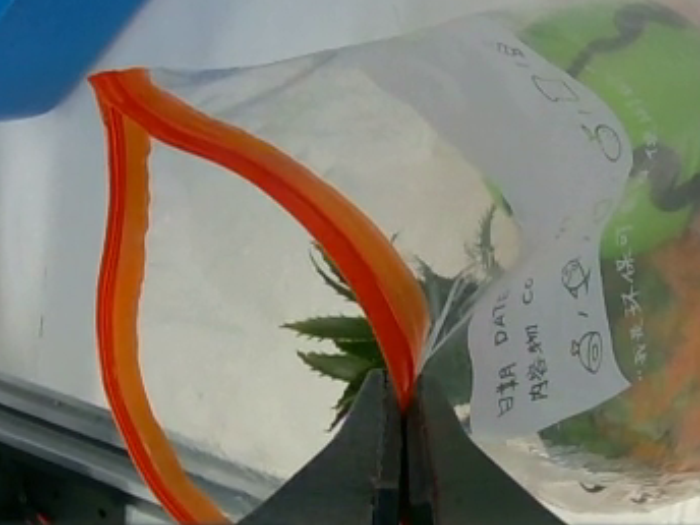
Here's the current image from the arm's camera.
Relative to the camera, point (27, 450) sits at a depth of 55.4 centimeters.
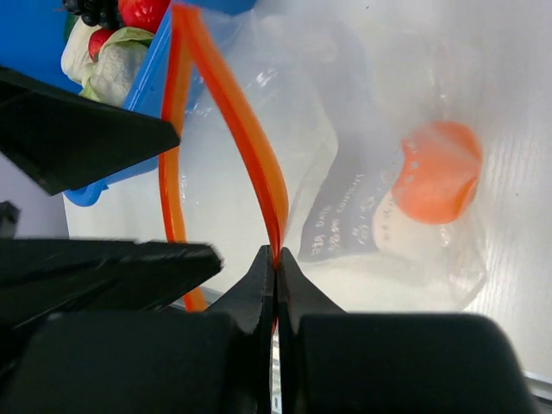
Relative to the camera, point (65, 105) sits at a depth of 15.1 centimeters.
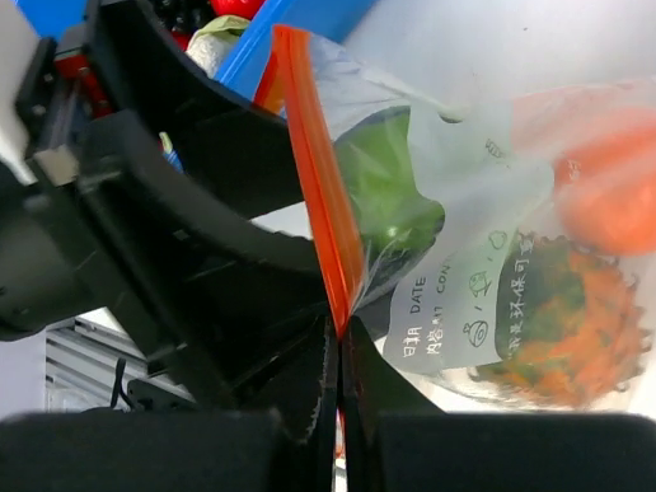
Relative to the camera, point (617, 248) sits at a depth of 31.6 centimeters.
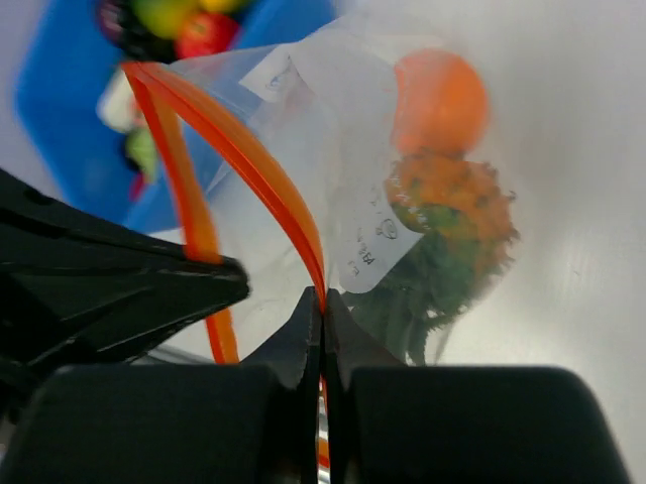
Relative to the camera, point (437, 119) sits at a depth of 36.8 centimeters.
